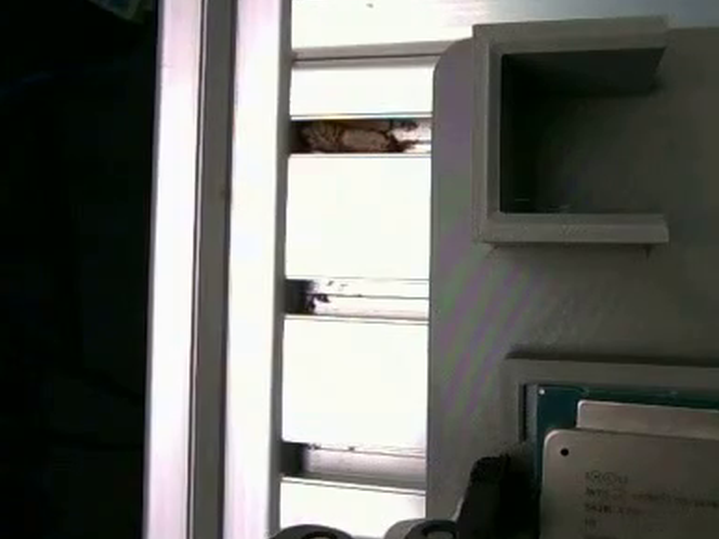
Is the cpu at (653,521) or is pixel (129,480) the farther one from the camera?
pixel (129,480)
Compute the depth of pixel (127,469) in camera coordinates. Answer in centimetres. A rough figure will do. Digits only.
110
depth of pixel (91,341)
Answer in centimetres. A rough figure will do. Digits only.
111
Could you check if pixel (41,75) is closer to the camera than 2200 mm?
Yep
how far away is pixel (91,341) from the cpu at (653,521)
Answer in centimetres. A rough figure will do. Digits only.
107
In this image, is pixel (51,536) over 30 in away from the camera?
Yep
